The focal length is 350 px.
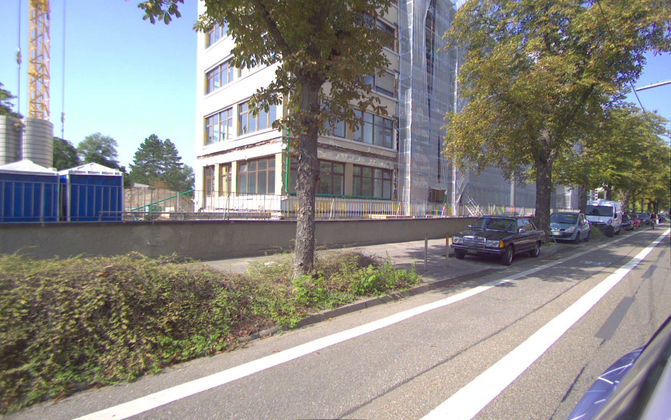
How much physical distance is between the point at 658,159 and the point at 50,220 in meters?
56.3

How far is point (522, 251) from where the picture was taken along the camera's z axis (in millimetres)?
11324

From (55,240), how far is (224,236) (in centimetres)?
356

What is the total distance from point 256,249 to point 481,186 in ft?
110

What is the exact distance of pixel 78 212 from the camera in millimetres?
7964

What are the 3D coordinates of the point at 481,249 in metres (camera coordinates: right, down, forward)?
(4.48, 1.24, 10.36)

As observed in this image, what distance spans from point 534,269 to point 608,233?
17690 mm

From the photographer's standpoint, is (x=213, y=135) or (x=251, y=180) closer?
(x=251, y=180)

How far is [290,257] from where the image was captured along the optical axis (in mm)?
6609

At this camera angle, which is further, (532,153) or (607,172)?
(607,172)

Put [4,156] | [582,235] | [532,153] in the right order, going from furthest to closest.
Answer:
1. [4,156]
2. [582,235]
3. [532,153]

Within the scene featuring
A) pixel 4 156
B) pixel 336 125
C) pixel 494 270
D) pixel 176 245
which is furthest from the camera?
pixel 4 156

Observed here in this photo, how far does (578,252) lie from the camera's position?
44.6ft

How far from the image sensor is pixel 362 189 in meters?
27.0

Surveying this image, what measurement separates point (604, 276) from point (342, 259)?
20.7ft

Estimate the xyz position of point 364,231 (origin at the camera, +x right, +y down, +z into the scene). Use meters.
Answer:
(1.26, 0.93, 13.09)

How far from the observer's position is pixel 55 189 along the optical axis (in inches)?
301

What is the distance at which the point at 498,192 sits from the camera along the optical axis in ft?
135

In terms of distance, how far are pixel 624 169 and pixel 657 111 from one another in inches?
424

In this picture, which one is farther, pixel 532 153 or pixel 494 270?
pixel 532 153

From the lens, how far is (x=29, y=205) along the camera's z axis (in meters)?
7.35

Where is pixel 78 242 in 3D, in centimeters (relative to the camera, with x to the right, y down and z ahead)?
(-512, 70, 703)

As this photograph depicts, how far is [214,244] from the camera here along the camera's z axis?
900cm
